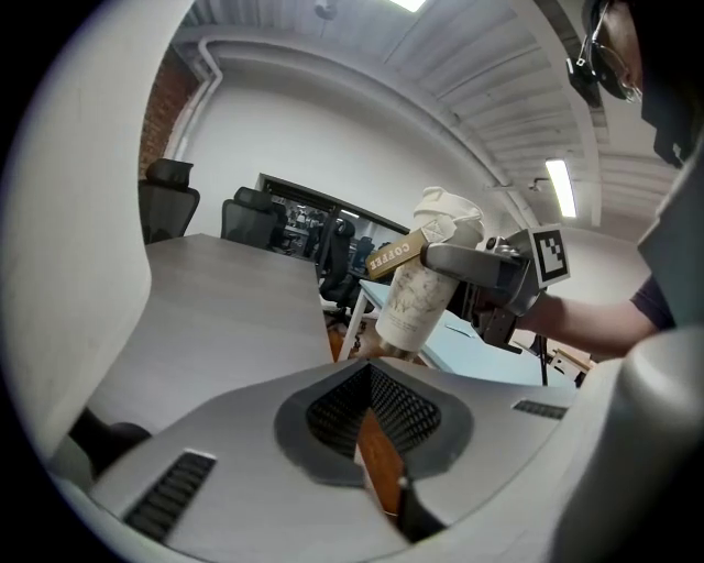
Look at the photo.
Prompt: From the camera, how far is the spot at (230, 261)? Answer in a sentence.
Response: The distance between the lens and the spot at (230, 261) is 61.6 cm.

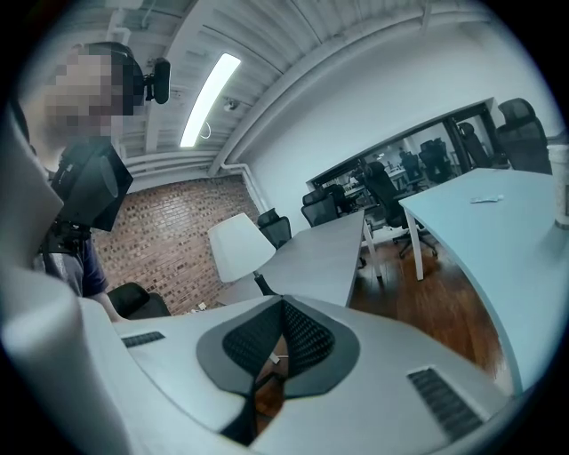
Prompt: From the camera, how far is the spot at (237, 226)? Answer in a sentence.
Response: The distance between the lens and the spot at (237, 226) is 41.5 cm.

